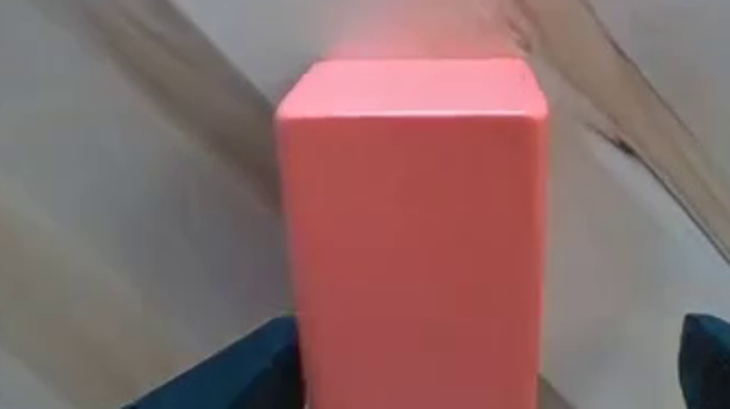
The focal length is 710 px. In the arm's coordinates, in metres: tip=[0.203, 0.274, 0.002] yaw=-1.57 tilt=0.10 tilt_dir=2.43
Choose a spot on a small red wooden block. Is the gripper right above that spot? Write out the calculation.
Small red wooden block: at (410, 292)
Where the gripper would land: (501, 344)
Gap right in the image ~ -0.012 m
Gap up in the image ~ 0.021 m
Image right, in the arm's axes = (cos(yaw), sin(yaw)) = (cos(-1.57), sin(-1.57)) = (0.001, -1.000)
Image up, in the arm's axes = (-sin(yaw), cos(yaw)) = (1.000, 0.001)
Move = gap right * image right + gap up * image up = -0.012 * (0.001, -1.000) + 0.021 * (1.000, 0.001) = (0.021, 0.012) m
Goal = tip + move = (0.203, 0.274) + (0.021, 0.012) = (0.224, 0.286) m
Distance to move = sqrt(0.021**2 + 0.012**2) = 0.024 m
Lined up (within 0.02 m)? 0.024 >= 0.02, so no
